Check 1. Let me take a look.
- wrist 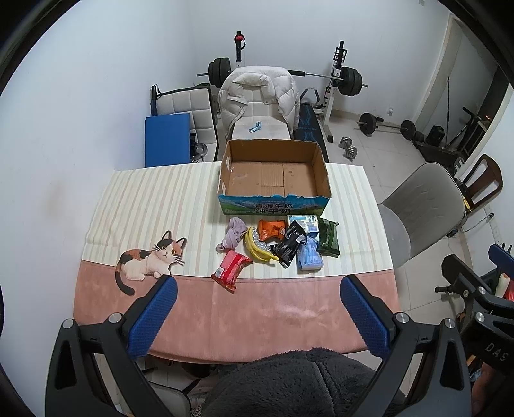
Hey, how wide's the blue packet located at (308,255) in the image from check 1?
61 mm.
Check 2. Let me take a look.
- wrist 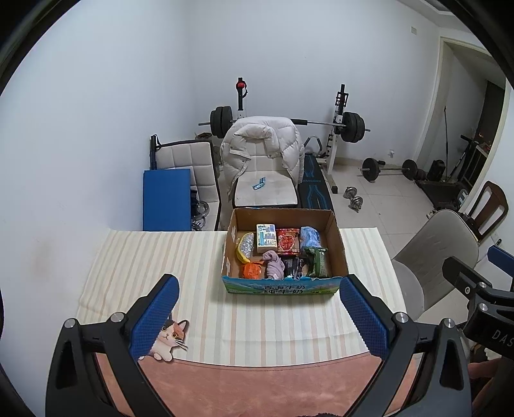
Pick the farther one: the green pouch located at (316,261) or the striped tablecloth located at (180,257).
The striped tablecloth.
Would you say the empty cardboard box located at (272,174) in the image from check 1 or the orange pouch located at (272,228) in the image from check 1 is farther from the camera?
The empty cardboard box.
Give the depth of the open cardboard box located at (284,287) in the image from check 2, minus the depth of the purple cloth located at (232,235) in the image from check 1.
-75 mm.
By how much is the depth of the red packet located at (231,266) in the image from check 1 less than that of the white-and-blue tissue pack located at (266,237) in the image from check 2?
83 mm.
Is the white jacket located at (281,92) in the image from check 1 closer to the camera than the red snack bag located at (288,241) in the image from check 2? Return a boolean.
False
